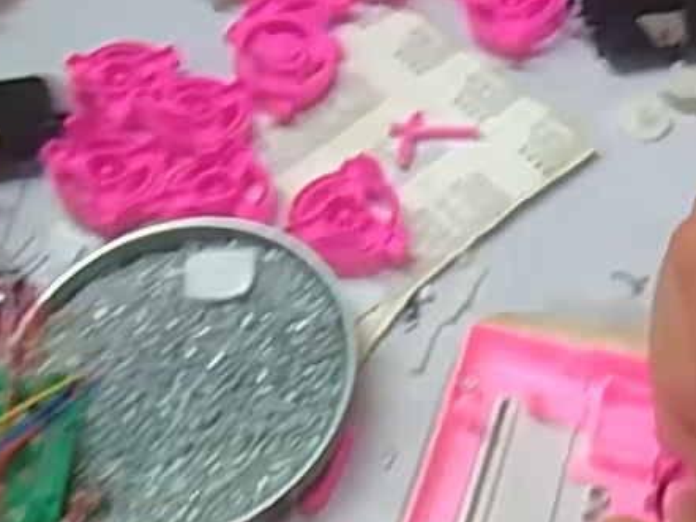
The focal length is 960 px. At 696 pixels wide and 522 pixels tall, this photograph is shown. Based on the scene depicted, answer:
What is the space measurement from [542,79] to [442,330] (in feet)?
0.465

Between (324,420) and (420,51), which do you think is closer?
(324,420)

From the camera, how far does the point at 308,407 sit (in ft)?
1.200

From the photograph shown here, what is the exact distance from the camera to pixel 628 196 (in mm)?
413

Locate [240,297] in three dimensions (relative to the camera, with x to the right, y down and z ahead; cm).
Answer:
(-4.2, 1.5, 38.5)

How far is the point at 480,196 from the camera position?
1.364 ft

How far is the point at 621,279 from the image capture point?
38.9 cm

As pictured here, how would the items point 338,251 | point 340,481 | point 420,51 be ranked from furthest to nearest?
point 420,51 → point 338,251 → point 340,481

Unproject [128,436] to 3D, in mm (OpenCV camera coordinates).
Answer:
(-82, 66, 368)

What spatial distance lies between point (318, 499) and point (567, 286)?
13.4 centimetres

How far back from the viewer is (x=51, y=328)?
1.287 feet

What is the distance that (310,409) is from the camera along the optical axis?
14.39 inches

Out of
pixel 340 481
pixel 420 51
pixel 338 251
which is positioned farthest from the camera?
pixel 420 51

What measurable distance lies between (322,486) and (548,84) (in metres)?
0.218

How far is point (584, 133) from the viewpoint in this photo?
430 millimetres

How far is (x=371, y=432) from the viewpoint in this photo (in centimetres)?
36.6

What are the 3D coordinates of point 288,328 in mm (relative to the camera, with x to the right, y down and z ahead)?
(-23, 27, 380)

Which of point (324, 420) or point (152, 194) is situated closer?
point (324, 420)

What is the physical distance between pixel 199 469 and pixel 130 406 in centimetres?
3.8

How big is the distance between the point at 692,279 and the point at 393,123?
0.276 metres

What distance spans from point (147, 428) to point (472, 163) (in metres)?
0.179

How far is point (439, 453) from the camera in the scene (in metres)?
0.325

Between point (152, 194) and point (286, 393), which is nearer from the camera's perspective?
point (286, 393)
